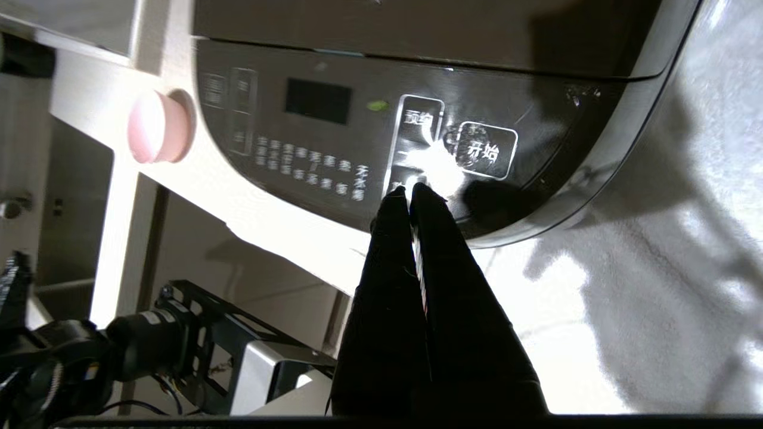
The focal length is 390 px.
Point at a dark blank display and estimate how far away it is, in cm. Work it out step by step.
Location: (316, 100)
Edge pixels: (314, 117), (320, 83)
Span in the image = √((320 − 314)² + (117 − 83)²) = 35 px
True span ≈ 1.5 cm
Depth = focal length × true span / span in the image = 390 × 1.5 / 35 = 16.7 cm
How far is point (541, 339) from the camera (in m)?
0.299
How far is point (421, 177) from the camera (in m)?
0.151
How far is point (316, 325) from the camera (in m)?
1.378
